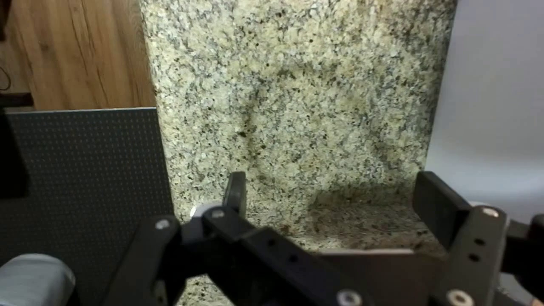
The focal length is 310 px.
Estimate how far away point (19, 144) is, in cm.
132.4
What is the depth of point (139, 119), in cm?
132.6
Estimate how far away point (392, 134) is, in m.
0.542
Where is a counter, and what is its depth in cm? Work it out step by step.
Position in the image: (297, 127)
Endpoints: (160, 127), (430, 127)
Size in the image = 430 − 160 = 270 px
Actual size ≈ 45.6 cm
Depth = focal length × actual size / size in the image = 310 × 45.6 / 270 = 52.4 cm
